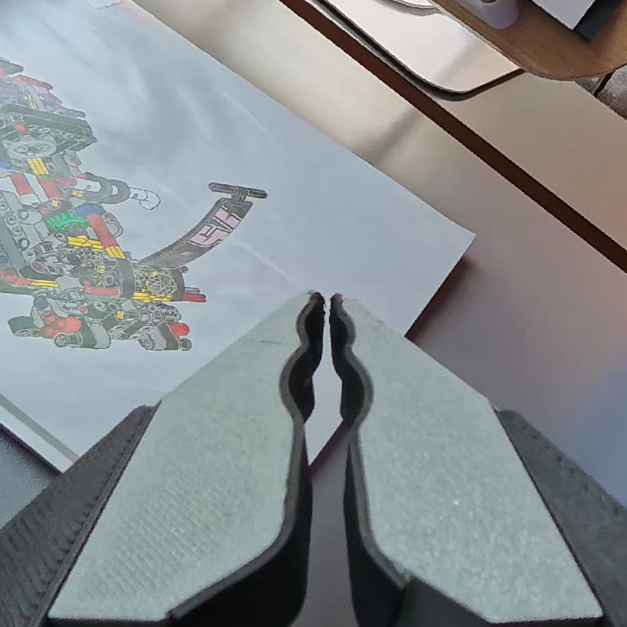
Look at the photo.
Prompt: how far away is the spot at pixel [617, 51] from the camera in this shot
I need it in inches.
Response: 11.1 inches.

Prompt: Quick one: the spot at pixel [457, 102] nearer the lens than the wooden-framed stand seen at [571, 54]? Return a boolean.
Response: False

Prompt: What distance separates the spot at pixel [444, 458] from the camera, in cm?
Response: 8.4 centimeters.

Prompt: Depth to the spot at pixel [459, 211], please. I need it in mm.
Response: 294 millimeters.

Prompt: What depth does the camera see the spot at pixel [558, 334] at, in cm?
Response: 26.3 centimeters.

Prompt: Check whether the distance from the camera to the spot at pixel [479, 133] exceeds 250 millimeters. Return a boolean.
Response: True

